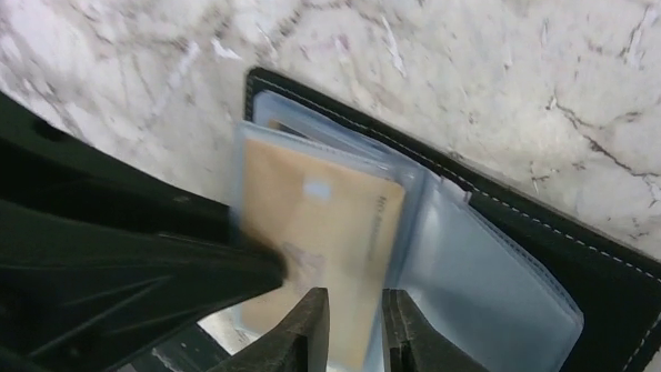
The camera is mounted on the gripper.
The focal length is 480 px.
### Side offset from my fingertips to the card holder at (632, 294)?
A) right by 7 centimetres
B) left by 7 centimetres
A)

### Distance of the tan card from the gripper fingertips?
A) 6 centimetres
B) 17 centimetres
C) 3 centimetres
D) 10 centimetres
C)

